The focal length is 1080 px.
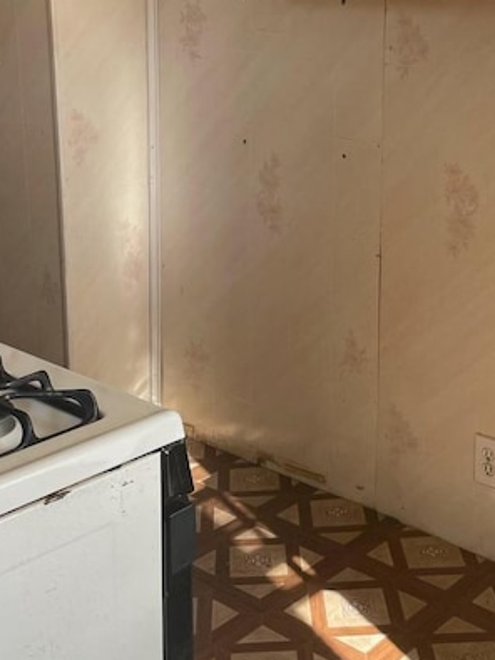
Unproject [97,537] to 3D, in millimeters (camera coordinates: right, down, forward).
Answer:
(-162, 224, 1222)

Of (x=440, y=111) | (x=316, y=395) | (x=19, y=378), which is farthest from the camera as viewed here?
(x=316, y=395)

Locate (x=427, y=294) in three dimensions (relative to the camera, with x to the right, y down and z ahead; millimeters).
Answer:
(414, -81, 2486)

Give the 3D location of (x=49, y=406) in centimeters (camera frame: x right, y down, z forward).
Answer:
(-24, 9, 135)

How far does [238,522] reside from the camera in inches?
107

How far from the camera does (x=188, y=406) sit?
3.18 m

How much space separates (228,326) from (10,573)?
1.88 meters

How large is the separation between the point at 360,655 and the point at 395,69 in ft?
4.11

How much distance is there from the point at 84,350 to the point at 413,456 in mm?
975

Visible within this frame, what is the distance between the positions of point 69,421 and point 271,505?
1551 mm

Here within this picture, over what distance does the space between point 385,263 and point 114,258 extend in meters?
0.86

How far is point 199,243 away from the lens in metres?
3.01

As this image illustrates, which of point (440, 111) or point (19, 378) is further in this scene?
point (440, 111)

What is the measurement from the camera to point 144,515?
127cm

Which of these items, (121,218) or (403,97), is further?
(121,218)

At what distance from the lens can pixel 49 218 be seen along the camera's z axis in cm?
290

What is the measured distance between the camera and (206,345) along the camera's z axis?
308 centimetres

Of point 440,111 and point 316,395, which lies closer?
point 440,111

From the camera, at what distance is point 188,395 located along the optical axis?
10.4ft

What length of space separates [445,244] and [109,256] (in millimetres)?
1035

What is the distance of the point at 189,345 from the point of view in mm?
3133

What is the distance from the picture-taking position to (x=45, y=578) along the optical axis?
3.87 ft

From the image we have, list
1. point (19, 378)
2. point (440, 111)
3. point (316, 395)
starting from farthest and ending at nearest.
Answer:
point (316, 395) → point (440, 111) → point (19, 378)
